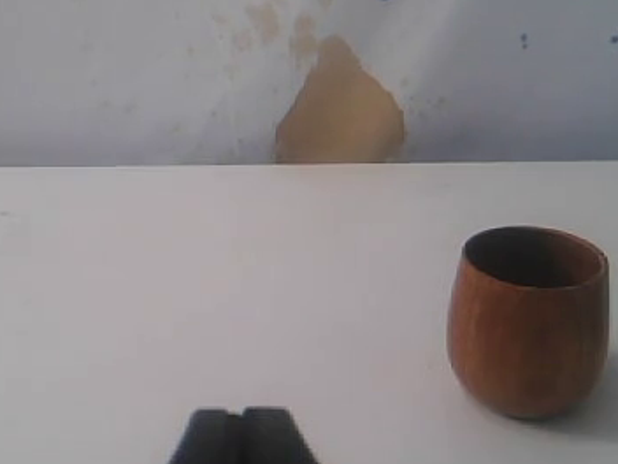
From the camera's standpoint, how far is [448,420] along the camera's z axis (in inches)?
16.80

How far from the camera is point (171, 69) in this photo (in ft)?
2.236

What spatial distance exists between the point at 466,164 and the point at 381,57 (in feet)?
0.369

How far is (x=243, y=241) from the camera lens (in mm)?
586

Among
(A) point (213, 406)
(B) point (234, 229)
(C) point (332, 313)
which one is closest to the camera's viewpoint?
(A) point (213, 406)

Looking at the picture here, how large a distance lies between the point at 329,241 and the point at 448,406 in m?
0.179

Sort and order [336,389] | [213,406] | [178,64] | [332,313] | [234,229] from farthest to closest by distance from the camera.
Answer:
[178,64]
[234,229]
[332,313]
[336,389]
[213,406]

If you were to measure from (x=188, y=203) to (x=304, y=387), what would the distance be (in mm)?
234

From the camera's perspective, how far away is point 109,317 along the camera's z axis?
1.652 feet

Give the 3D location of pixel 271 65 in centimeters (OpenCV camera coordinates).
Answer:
(-3.0, -13.1, 68.0)

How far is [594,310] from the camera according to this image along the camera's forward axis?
0.394m

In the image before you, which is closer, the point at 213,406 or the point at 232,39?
the point at 213,406

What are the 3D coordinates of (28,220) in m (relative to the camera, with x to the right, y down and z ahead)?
(-0.203, -0.008, 0.613)

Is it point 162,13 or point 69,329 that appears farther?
point 162,13

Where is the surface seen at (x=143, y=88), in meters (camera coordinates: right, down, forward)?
(-0.134, -0.116, 0.690)

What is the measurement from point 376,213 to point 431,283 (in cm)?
9.9

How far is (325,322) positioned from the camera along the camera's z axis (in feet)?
1.640

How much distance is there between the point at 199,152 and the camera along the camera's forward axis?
725 millimetres

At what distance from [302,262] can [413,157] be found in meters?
0.207

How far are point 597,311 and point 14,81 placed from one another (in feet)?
1.611

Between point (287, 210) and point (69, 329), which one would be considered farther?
point (287, 210)

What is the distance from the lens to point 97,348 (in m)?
0.475

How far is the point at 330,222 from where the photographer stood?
2.007 ft
